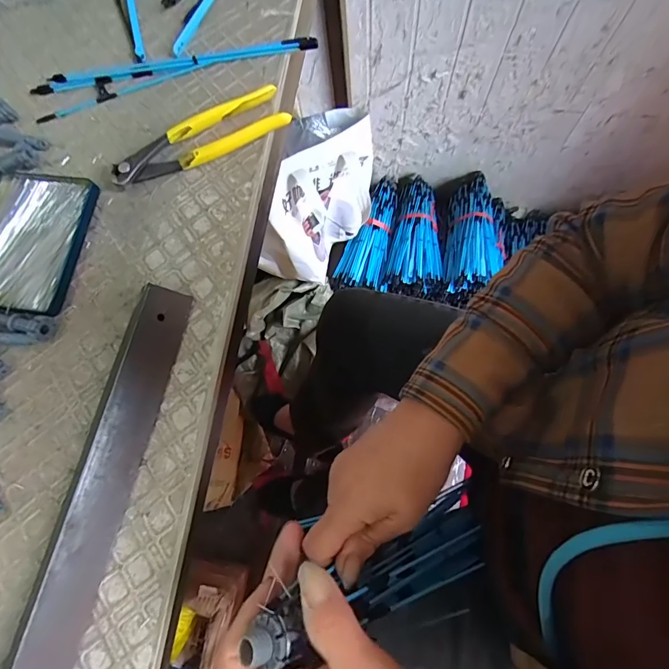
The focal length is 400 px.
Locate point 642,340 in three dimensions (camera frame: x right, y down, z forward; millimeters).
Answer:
(161, 3, 209)

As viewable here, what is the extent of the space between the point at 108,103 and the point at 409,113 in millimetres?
632

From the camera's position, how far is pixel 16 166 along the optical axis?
1.209ft

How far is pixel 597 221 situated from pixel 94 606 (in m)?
0.435

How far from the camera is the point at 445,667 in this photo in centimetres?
39.4

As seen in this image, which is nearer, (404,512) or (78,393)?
(404,512)

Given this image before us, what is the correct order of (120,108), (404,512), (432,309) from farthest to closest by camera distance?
(432,309), (120,108), (404,512)

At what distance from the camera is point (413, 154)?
950mm

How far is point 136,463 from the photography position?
0.300 m

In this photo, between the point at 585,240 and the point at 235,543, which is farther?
the point at 235,543

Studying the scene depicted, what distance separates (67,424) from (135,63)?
0.350 meters

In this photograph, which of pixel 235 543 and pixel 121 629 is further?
pixel 235 543

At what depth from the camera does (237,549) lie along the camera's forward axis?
38.34 inches

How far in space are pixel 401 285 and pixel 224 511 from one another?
0.699 m

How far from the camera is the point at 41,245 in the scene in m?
0.355

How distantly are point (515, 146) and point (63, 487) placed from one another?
97.0 centimetres

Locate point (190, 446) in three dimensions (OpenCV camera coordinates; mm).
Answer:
(-109, 85, 301)

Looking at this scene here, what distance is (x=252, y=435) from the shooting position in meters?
1.001

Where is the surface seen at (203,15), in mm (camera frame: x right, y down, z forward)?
(-133, -321, 403)

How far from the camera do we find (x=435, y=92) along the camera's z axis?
30.54 inches

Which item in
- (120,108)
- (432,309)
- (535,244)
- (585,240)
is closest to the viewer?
(585,240)

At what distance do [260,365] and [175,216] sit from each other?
2.241 feet

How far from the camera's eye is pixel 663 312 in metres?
0.228
